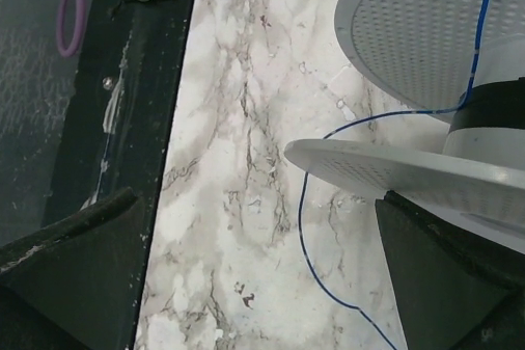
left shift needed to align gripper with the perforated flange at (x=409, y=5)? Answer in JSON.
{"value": false}
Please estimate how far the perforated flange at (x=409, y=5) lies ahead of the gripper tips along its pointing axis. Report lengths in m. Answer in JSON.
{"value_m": 0.044}
